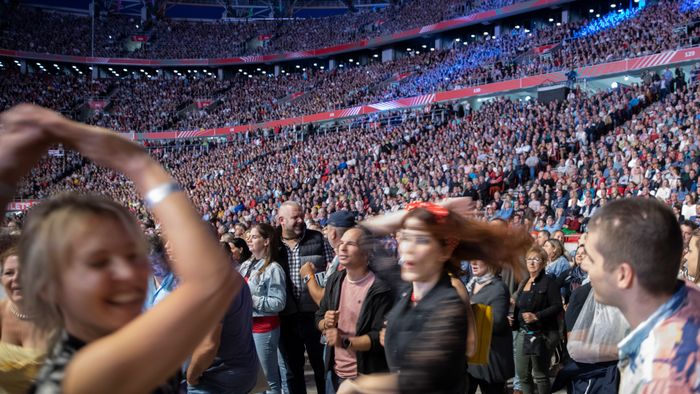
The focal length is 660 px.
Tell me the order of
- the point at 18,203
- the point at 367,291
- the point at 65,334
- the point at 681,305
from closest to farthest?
the point at 65,334, the point at 681,305, the point at 367,291, the point at 18,203

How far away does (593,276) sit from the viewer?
6.20ft

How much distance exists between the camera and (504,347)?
4.56 metres

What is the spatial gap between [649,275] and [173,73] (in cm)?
5689

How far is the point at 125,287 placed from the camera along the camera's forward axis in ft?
4.10

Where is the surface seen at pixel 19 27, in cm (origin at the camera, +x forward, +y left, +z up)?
(5228, 2636, 1352)

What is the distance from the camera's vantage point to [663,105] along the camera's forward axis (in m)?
18.3

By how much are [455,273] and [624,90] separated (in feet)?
66.4

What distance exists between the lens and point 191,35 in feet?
184

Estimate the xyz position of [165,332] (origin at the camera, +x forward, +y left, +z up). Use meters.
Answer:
(1.10, 0.31, -0.23)

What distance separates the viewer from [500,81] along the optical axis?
94.9ft

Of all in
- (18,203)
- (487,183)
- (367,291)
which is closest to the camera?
(367,291)

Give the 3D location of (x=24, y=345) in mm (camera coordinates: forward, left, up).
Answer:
(2242, 1114, -508)

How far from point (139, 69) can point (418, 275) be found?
56.7 m

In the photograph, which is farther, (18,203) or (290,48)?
(290,48)

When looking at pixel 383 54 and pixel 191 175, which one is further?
pixel 383 54

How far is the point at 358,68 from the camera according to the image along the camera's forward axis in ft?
146

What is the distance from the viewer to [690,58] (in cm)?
2208

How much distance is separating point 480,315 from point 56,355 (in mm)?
2365

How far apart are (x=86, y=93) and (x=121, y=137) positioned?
2080 inches

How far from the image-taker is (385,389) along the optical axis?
2357 millimetres

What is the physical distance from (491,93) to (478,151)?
981cm

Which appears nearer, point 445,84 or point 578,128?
point 578,128
